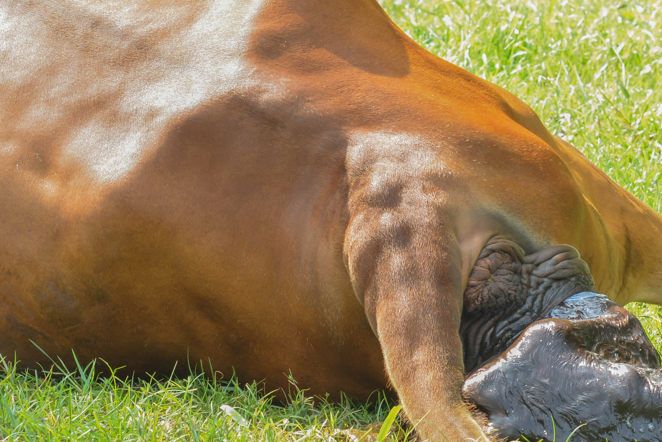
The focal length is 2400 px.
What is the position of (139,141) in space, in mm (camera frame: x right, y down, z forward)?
(-368, -153, 4635)

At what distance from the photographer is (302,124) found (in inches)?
182

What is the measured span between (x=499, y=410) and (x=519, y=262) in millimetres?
485

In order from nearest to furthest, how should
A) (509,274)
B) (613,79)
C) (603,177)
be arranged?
(509,274)
(603,177)
(613,79)

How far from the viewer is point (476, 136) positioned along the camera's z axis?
471 centimetres

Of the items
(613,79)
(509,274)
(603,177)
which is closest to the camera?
(509,274)

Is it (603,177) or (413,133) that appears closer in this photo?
(413,133)

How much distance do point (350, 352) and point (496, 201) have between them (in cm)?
40

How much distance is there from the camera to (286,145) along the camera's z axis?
181 inches

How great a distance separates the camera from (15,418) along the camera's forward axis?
461cm

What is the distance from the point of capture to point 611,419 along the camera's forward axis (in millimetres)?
4092

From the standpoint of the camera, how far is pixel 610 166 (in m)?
8.82

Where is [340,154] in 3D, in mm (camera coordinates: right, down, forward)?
(18, -127, 4553)

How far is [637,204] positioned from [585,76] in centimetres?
532

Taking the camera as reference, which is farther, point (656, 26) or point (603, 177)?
point (656, 26)

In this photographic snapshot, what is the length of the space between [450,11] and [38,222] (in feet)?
25.6

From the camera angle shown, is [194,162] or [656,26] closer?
[194,162]

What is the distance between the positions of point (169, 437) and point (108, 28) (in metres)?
0.94

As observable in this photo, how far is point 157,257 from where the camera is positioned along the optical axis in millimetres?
4563

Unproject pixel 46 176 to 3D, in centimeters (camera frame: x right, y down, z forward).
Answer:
(-56, -9, 471)

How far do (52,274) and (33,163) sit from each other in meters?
0.23

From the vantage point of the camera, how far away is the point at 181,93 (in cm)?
471

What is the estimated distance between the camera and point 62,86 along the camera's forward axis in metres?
4.90
